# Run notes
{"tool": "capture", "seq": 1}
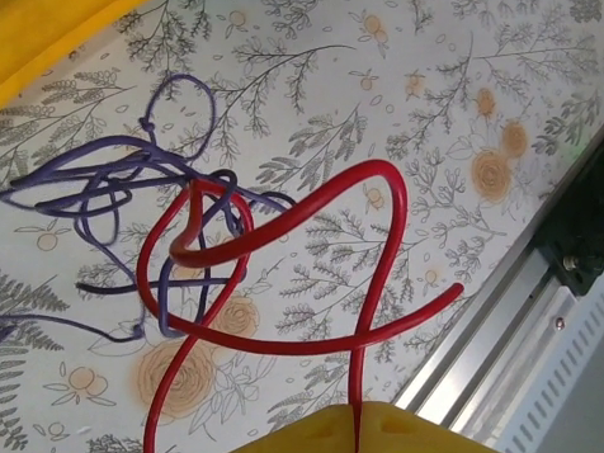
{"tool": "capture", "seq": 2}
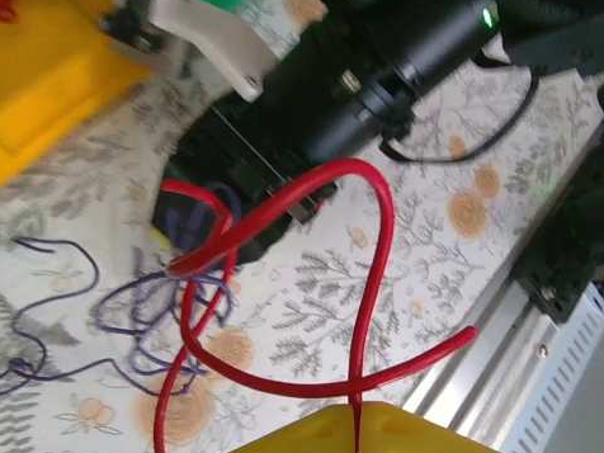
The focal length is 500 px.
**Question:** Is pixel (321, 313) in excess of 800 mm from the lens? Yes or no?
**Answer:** No.

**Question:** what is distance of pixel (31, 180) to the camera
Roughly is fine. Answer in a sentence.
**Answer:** The picture puts pixel (31, 180) at a depth of 276 mm.

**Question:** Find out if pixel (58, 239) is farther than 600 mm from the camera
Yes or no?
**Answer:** No.

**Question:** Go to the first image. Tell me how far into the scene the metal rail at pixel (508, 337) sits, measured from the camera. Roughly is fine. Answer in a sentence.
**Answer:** The scene depth at the metal rail at pixel (508, 337) is 357 mm.

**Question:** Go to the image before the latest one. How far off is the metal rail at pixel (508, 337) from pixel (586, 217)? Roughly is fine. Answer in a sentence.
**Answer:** The distance of pixel (586, 217) from the metal rail at pixel (508, 337) is about 127 mm.

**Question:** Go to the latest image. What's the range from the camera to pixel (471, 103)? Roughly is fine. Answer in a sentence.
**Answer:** From the lens, pixel (471, 103) is about 426 mm away.

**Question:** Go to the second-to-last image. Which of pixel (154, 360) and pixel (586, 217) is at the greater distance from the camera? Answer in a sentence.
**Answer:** Between pixel (586, 217) and pixel (154, 360), the one that lies farther from the camera is pixel (586, 217).

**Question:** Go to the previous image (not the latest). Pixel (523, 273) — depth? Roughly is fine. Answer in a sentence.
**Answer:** The picture puts pixel (523, 273) at a depth of 370 mm.

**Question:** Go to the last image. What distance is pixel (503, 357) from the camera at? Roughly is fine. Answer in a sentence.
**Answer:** The depth of pixel (503, 357) is 380 mm.

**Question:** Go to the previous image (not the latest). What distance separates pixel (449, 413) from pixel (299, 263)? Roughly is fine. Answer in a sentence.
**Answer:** The real-world distance between pixel (449, 413) and pixel (299, 263) is approximately 152 mm.

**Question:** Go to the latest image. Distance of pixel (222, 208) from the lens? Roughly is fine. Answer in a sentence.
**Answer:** Pixel (222, 208) appears at a camera distance of 223 mm.

